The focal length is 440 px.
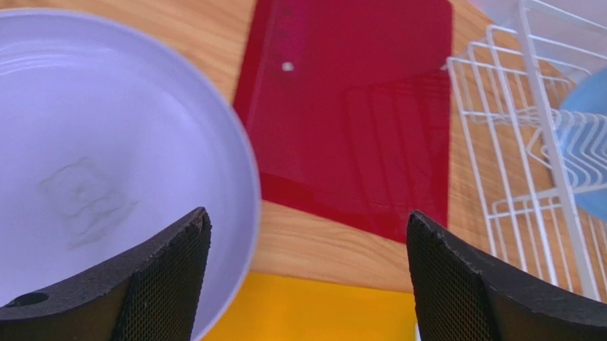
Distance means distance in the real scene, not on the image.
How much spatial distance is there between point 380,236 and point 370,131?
9.7 cm

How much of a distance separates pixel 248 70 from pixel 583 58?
0.56 m

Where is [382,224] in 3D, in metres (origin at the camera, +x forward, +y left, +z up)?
(0.387, -0.071, -0.048)

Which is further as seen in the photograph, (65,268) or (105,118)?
(105,118)

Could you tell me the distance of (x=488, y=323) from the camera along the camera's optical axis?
7.9 cm

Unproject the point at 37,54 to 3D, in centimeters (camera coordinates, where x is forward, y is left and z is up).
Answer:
(23.9, 14.7, 6.4)

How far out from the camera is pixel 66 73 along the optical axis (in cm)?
24.8

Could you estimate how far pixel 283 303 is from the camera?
0.32 m

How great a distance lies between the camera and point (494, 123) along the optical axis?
526 mm

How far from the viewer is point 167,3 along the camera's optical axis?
1.056 feet

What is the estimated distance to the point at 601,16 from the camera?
0.56 m

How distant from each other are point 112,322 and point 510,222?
1.648ft

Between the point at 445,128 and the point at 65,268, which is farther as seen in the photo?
the point at 445,128

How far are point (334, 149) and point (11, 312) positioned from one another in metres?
0.32

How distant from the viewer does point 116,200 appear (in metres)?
0.25

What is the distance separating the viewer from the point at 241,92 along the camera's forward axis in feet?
1.10

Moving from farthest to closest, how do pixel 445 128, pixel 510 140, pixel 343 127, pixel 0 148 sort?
pixel 510 140
pixel 445 128
pixel 343 127
pixel 0 148

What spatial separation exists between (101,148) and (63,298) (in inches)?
7.76

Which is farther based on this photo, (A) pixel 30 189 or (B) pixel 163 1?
(B) pixel 163 1

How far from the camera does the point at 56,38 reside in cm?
24.2

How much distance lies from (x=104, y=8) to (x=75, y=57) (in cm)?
6.4

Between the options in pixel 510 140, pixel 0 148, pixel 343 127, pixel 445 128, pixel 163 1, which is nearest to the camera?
pixel 0 148

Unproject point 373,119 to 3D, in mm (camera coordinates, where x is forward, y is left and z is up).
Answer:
(408, -66, 48)
